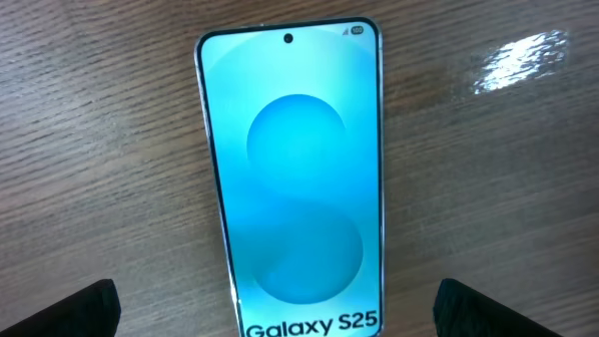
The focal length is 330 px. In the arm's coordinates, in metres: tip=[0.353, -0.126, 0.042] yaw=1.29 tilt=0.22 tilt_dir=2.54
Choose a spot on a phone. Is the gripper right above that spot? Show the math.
Phone: at (290, 76)
Spot straight below the gripper: (269, 232)
Offset right in the picture ~ 0.007 m
Offset up in the picture ~ 0.065 m
Picture right, in the arm's axes = (cos(yaw), sin(yaw)) = (cos(1.29), sin(1.29)) = (0.277, 0.961)
Picture up, in the arm's axes = (-sin(yaw), cos(yaw)) = (-0.961, 0.277)
Move = offset right * picture right + offset up * picture up = 0.007 * (0.277, 0.961) + 0.065 * (-0.961, 0.277) = (-0.061, 0.025) m
Target = tip + move = (0.353, -0.126) + (-0.061, 0.025) = (0.292, -0.101) m
Length of the move = sqrt((-0.061)**2 + 0.025**2) = 0.066 m
Lined up (within 0.02 m)? 0.066 >= 0.02, so no
